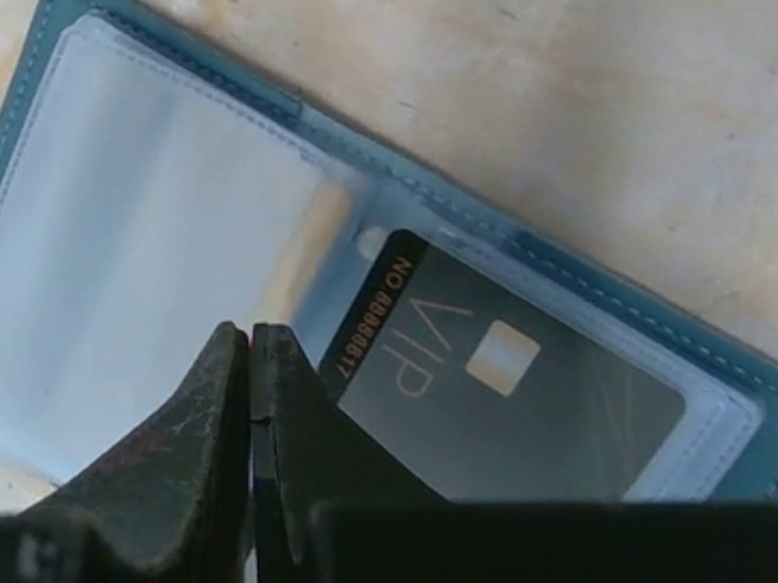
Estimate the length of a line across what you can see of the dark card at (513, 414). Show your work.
Physical size ≈ 5.4 cm
Edge pixels: (347, 314), (630, 485)
Size in the image = sqrt((630 - 347)^2 + (485 - 314)^2) = 331 px
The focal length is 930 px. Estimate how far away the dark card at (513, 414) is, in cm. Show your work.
Depth = focal length * physical size / size in the image = 930 * 5.4 / 331 = 15.2 cm
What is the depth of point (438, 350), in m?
0.158
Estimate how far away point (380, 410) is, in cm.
16.4
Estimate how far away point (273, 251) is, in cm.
17.0
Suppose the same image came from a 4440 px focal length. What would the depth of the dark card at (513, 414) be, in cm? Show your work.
Depth = focal length * physical size / size in the image = 4440 * 5.4 / 331 = 72.4 cm
